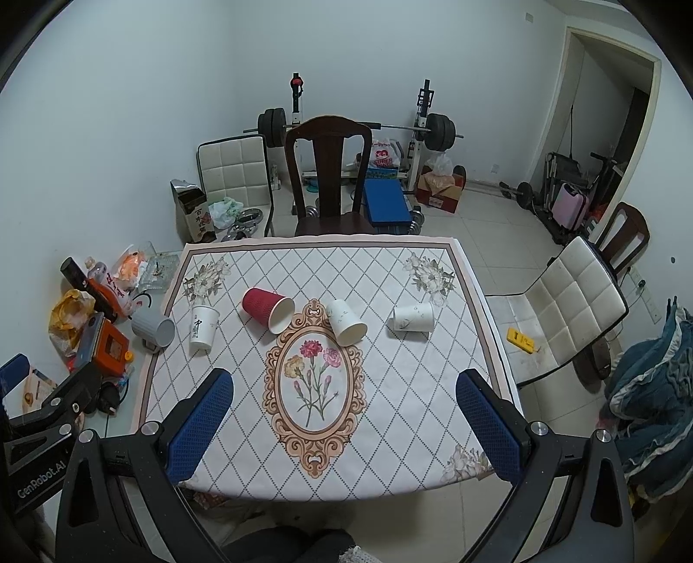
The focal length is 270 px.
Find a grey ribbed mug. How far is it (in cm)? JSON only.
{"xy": [154, 327], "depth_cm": 52.3}
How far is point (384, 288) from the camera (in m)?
0.709
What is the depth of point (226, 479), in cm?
40.4
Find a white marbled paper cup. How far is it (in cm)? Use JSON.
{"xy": [344, 322], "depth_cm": 56.6}
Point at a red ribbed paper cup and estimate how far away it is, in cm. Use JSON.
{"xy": [267, 308], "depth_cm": 56.6}
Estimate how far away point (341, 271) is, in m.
0.738
